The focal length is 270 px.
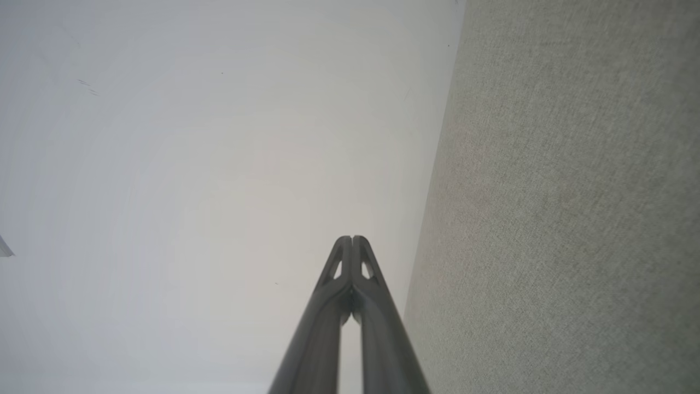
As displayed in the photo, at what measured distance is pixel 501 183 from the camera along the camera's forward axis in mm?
215

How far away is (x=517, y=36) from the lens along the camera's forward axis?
198 mm

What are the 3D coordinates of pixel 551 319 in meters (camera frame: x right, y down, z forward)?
(0.127, 0.078, 0.164)

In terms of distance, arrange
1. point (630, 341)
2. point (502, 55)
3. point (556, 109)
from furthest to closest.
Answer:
point (502, 55), point (556, 109), point (630, 341)

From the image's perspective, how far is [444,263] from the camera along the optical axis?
333 millimetres

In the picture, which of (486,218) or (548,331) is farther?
(486,218)

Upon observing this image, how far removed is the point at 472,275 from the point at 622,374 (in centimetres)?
14.2

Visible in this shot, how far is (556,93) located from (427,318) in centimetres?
35.5

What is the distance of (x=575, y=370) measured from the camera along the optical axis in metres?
0.15

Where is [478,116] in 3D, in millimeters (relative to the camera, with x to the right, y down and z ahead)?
(126, -77, 259)

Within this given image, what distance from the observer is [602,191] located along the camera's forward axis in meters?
0.13

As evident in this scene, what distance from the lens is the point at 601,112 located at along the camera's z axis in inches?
5.13

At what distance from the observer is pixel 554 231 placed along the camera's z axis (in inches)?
6.34

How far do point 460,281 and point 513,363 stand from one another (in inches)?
3.72

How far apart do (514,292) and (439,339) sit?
7.49 inches

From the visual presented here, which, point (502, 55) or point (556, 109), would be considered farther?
point (502, 55)

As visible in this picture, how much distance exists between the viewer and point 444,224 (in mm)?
341

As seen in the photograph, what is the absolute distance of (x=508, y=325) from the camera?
20.4 centimetres

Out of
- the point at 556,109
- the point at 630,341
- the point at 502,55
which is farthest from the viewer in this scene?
the point at 502,55

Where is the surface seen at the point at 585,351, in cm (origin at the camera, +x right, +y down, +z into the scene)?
(13.0, 8.6, 14.0)

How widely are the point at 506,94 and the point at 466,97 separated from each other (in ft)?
0.28

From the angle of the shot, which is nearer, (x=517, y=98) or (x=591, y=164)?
(x=591, y=164)

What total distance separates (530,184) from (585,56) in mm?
80
